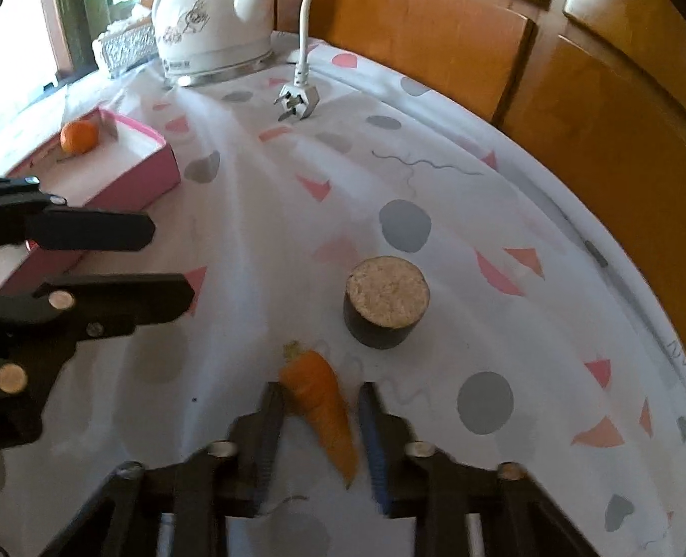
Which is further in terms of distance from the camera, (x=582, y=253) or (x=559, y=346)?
(x=582, y=253)

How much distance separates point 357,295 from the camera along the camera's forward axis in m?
0.126

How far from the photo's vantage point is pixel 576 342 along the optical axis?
0.156 meters

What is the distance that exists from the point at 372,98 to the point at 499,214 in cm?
17.9

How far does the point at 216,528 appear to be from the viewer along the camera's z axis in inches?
1.77

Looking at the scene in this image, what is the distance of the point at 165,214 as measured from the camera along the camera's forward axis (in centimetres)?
16.2

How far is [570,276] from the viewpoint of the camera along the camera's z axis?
17.9cm

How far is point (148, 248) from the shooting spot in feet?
0.485

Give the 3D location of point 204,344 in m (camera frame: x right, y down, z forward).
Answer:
(-0.062, 0.029, 0.126)

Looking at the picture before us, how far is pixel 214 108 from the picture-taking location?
0.212m

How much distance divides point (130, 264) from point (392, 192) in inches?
6.02

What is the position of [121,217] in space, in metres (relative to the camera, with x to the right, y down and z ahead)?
(-0.090, -0.028, 0.102)

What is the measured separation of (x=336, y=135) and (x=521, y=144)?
16.9 centimetres

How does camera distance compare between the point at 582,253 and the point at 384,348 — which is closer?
the point at 384,348

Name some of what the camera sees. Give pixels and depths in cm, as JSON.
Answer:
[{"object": "carrot", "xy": [322, 405], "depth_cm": 10.9}, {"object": "desk", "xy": [553, 360], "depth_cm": 12.6}, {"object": "dark cylinder", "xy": [386, 305], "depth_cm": 12.4}]

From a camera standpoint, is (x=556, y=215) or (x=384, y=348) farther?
(x=556, y=215)

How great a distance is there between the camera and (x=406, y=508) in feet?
0.194

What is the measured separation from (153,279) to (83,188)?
0.600 ft
